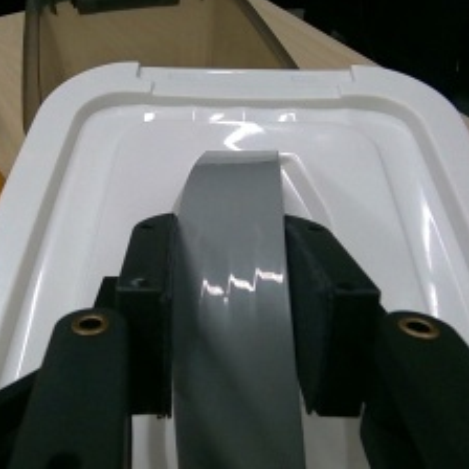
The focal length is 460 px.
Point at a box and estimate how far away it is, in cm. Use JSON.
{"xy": [155, 17], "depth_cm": 41.1}
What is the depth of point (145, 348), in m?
0.073
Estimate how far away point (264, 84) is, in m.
0.189
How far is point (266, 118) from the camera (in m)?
0.181
